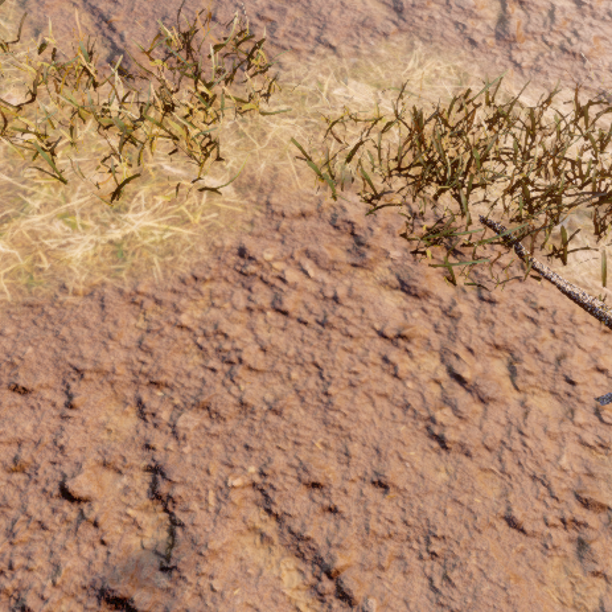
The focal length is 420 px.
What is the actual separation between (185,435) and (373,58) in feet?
13.4

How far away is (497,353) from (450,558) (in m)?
1.34

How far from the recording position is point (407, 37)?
15.0 ft

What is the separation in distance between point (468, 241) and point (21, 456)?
10.2 ft

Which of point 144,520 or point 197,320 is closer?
point 144,520

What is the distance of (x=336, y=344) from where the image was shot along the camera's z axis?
2.71 meters

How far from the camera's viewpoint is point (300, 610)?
1.83 m

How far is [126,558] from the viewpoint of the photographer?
74.2 inches

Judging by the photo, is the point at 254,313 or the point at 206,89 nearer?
the point at 254,313

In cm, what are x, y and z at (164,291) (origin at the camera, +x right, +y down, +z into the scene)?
(-93, -9, 281)

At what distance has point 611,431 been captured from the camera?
2.54 m

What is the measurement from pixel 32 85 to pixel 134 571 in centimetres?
395

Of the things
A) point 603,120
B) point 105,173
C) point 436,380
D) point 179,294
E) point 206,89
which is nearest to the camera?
point 436,380

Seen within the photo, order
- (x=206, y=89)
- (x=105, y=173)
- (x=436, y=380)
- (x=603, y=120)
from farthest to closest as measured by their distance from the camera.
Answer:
(x=603, y=120) → (x=206, y=89) → (x=105, y=173) → (x=436, y=380)

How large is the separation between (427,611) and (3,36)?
547cm

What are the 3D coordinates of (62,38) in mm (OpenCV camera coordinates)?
(-2233, -2440, 4070)

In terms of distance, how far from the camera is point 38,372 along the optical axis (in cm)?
238

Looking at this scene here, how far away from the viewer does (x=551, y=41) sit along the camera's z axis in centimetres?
468

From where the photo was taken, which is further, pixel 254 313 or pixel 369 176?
pixel 369 176

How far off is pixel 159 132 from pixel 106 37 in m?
1.32

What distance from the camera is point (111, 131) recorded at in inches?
143

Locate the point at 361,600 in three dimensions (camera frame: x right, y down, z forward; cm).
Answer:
(26, 137, 188)

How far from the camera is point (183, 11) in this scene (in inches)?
174
